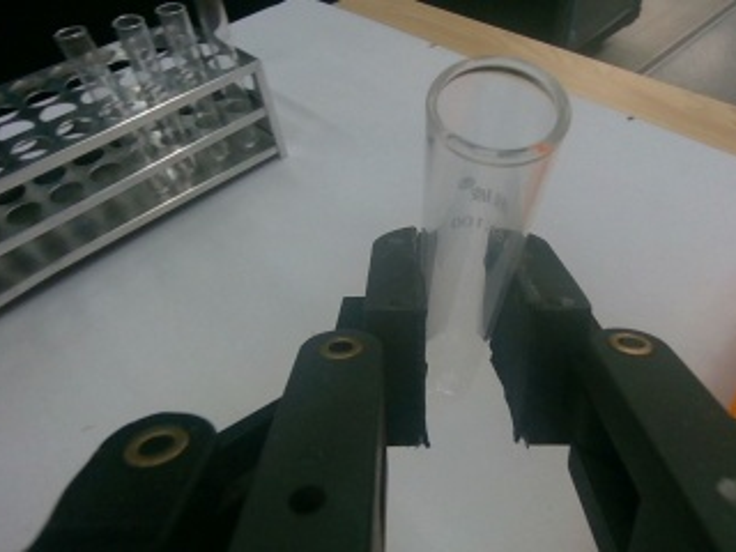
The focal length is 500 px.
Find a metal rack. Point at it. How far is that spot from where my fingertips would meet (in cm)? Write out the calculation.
Where the fingertips would meet: pixel (459, 304), depth ≈ 11.2 cm
Metal rack: pixel (86, 171), depth ≈ 29.2 cm
Forward = object depth − fingertip depth = 29.2 − 11.2 = 18.0 cm
Right of the fingertips ≈ -20.5 cm
Down from the fingertips ≈ -6.8 cm
Distance = √(forward² + right² + down²) = √(18.0² + (-20.5)² + (-6.8)²) = 28.1 cm
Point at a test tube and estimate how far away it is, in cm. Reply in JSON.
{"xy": [497, 106], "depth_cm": 7.3}
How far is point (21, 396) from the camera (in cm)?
24.6
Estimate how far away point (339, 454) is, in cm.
5.4
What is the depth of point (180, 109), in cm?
30.7
